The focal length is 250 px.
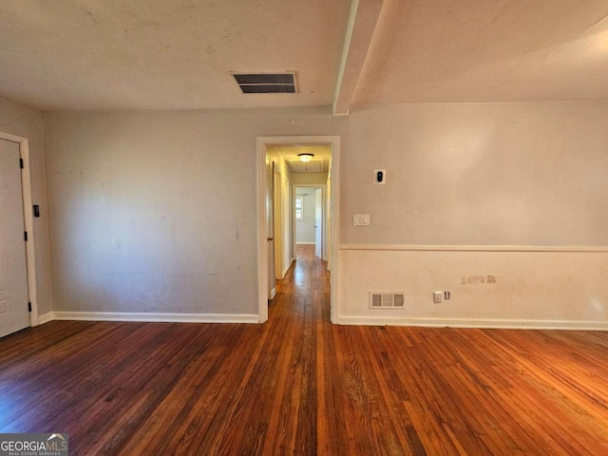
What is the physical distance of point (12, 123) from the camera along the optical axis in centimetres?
257

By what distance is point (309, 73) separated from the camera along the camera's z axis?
209 centimetres

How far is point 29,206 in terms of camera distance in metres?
2.72

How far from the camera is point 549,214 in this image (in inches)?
104

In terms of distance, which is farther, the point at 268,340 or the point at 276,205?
the point at 276,205

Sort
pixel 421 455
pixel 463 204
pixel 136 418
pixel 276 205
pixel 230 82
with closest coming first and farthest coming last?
pixel 421 455
pixel 136 418
pixel 230 82
pixel 463 204
pixel 276 205

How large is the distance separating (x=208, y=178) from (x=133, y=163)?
875mm

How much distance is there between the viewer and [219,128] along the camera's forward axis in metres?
2.78

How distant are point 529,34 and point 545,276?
2.37 meters

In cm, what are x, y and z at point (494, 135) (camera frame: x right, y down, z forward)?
(202, -98, 263)

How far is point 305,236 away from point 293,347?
7.81m

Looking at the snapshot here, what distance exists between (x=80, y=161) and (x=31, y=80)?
86 centimetres

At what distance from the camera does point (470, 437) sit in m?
1.37

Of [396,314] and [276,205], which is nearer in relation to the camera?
[396,314]

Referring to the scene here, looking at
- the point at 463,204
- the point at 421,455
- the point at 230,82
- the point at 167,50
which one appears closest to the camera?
the point at 421,455

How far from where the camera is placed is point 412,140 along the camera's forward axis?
2.68m

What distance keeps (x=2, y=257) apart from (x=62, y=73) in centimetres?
197

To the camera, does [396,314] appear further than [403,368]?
Yes

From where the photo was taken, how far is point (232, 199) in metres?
2.83

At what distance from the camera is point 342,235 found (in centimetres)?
279

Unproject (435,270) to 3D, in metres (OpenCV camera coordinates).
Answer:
(1.46, 0.47, 2.75)

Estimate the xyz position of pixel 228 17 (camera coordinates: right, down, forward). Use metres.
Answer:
(-0.45, -1.27, 1.49)

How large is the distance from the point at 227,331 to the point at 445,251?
253 centimetres
